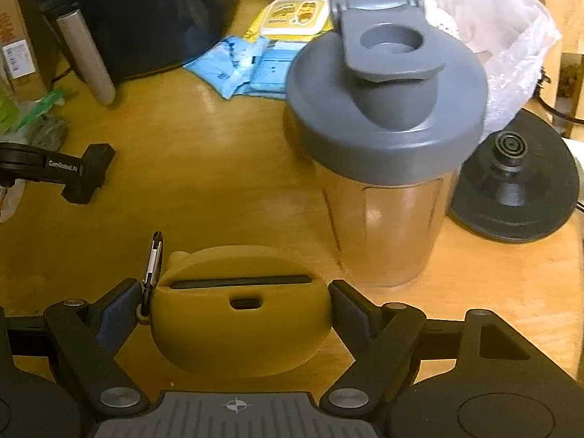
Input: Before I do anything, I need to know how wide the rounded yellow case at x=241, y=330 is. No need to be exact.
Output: About 6 centimetres
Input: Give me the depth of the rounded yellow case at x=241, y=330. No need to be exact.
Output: About 11 centimetres
